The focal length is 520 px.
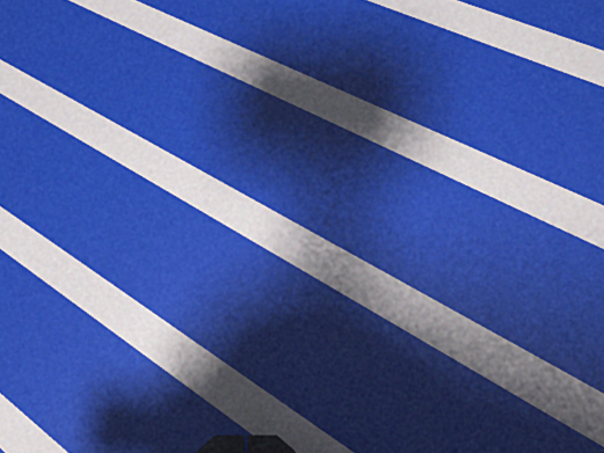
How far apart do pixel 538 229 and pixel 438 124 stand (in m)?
0.040

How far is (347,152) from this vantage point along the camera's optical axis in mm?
158

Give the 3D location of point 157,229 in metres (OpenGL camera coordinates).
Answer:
(-0.045, -0.001, -0.156)

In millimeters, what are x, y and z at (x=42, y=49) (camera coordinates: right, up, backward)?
(-96, 66, -183)

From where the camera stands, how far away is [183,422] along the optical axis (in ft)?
0.452

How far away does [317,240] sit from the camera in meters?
0.151

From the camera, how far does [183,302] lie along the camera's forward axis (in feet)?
0.486

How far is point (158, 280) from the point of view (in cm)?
15.1

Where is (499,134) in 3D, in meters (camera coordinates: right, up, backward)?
(0.056, 0.026, -0.156)

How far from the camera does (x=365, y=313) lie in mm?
143

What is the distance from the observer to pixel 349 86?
165mm

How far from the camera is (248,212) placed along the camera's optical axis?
15.5cm

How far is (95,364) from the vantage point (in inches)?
5.69
